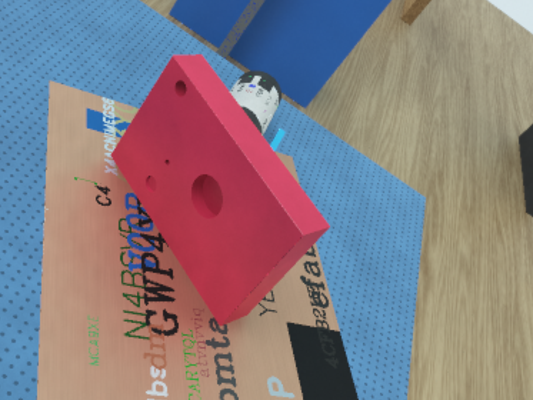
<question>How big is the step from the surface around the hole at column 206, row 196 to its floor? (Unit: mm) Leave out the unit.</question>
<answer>14</answer>
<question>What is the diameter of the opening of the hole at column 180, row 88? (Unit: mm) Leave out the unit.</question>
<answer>15</answer>
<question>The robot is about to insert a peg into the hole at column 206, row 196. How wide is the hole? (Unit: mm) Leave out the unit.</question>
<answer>40</answer>
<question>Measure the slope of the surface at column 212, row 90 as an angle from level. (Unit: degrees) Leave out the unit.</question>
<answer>0</answer>
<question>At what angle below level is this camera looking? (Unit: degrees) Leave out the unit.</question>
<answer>36</answer>
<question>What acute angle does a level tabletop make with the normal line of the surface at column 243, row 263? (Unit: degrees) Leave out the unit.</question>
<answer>0</answer>
